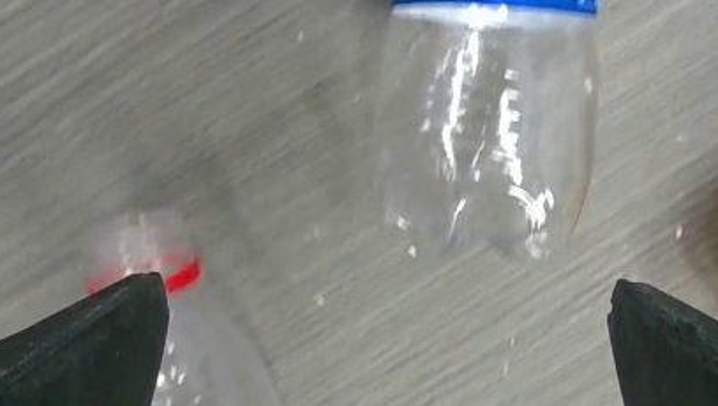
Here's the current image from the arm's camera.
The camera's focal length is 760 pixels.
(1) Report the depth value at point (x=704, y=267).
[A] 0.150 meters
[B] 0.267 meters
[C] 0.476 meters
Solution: B
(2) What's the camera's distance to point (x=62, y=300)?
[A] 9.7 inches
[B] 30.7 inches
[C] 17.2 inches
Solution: A
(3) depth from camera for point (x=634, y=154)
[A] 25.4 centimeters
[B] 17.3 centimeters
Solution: A
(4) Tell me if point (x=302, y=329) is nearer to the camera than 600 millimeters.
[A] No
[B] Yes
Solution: B
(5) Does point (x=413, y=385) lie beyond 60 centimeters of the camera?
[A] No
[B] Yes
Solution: A
